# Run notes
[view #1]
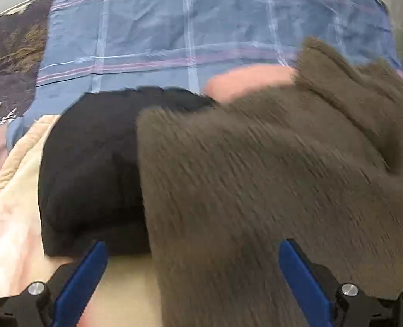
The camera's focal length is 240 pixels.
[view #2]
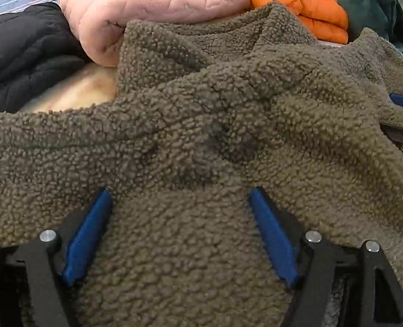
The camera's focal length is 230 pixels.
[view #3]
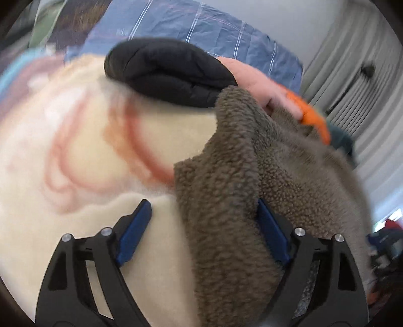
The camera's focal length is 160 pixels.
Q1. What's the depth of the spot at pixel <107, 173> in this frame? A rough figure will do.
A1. 0.12 meters

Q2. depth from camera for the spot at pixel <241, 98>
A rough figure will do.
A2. 0.13 meters

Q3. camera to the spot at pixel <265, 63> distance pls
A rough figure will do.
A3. 0.86 meters

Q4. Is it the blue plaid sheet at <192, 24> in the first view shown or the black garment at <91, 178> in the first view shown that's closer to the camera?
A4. the black garment

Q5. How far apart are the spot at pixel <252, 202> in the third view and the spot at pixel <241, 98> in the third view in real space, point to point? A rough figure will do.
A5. 0.09 meters

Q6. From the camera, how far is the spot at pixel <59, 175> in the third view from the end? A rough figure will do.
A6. 0.19 meters

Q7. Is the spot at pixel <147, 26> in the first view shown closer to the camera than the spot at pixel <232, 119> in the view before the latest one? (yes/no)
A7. no

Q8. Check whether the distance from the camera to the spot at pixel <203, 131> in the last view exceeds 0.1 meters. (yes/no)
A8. yes

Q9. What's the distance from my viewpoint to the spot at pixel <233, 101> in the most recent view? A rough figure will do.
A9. 0.12 meters

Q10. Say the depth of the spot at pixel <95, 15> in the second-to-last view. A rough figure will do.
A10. 0.18 meters

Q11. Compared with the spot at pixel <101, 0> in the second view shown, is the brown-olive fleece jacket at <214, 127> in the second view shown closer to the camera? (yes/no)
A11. yes

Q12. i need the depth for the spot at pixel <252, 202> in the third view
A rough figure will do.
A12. 0.10 meters

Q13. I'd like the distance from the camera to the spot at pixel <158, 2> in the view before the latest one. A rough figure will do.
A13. 0.18 meters

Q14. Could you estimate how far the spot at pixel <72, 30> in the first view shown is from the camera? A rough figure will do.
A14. 0.64 meters

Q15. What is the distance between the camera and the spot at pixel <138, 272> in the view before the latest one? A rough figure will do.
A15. 0.10 meters

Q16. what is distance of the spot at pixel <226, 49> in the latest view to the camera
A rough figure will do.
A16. 0.75 meters

